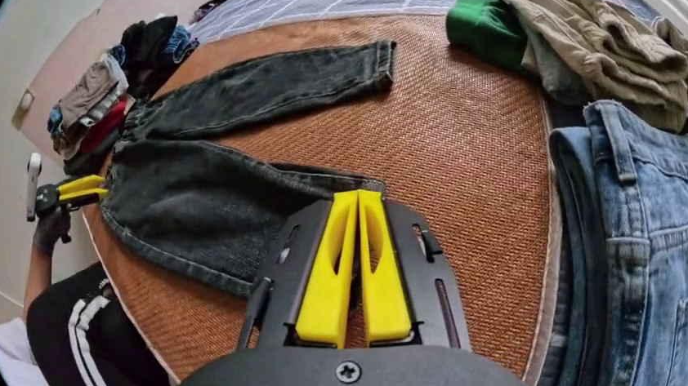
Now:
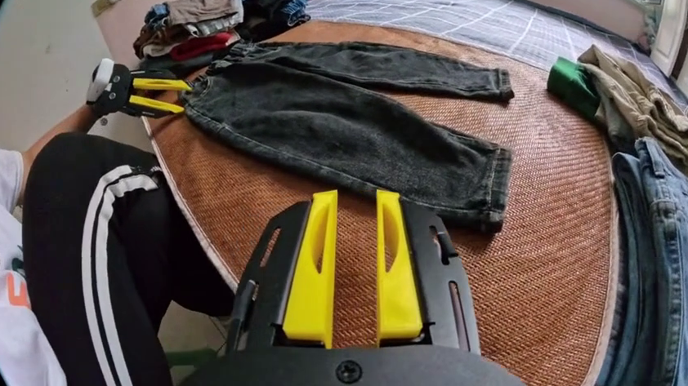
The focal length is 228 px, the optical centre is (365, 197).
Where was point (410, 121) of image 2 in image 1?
[254, 177]
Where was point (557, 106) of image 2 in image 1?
[463, 67]
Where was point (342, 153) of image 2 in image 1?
[207, 238]
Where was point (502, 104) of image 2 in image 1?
[380, 97]
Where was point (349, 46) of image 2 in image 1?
[219, 77]
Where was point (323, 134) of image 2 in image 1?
[185, 223]
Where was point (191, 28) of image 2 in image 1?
[85, 120]
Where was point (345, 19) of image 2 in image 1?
[228, 31]
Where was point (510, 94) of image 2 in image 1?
[385, 80]
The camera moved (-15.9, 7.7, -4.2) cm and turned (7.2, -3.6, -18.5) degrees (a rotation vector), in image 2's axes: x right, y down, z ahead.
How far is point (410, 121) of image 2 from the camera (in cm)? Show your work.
Same point in image 1: (254, 177)
Lens distortion: too large to triangulate
Depth ≈ 28.8 cm
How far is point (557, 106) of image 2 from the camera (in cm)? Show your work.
Same point in image 1: (463, 67)
Lens distortion: too large to triangulate
Depth ≈ 31.6 cm
